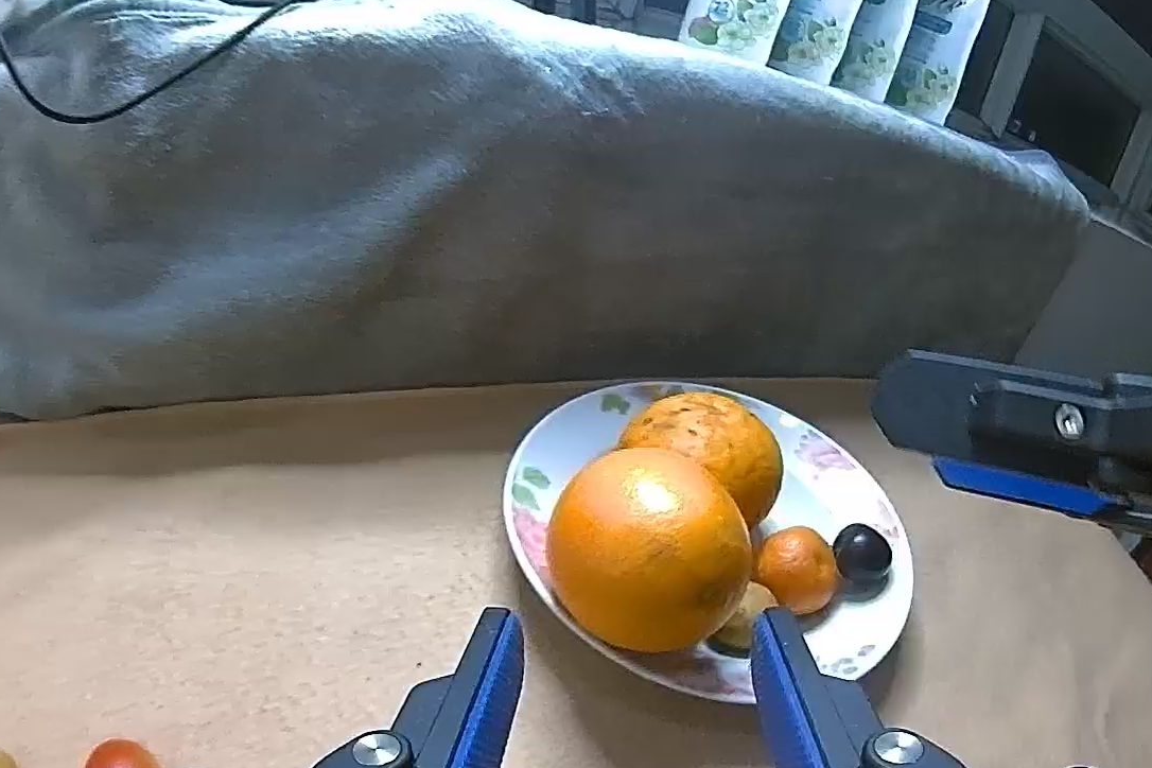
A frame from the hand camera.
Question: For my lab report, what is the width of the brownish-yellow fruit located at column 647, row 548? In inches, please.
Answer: 2.5 inches.

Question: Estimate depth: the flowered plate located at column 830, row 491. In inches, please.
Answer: 12.3 inches.

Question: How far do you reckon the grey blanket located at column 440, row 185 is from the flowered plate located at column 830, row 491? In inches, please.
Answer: 8.9 inches.

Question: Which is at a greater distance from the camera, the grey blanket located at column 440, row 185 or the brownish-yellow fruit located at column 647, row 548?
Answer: The grey blanket.

